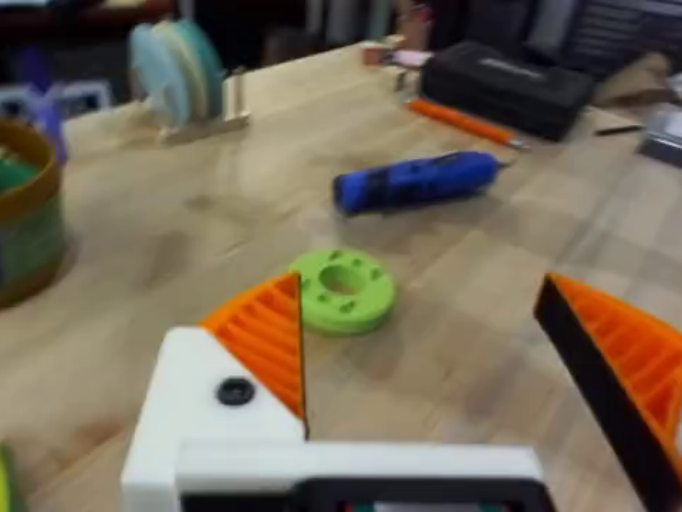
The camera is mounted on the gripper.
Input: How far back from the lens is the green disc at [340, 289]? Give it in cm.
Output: 43.7cm
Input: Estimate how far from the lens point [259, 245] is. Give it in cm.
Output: 47.3cm
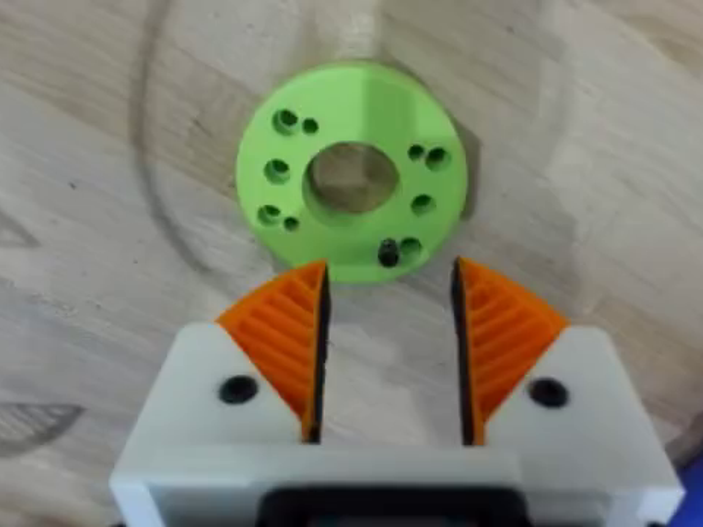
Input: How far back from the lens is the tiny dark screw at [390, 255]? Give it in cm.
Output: 21.8cm
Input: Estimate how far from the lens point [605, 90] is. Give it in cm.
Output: 20.5cm
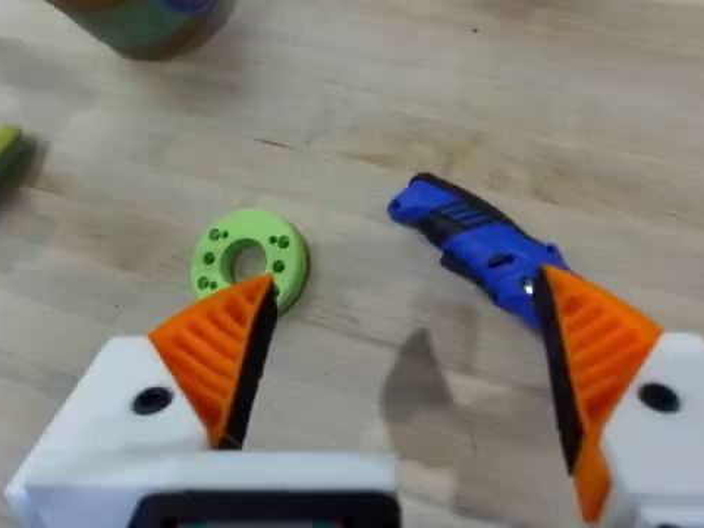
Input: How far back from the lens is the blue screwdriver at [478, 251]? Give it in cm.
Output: 35.2cm
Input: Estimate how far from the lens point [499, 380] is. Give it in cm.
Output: 37.1cm
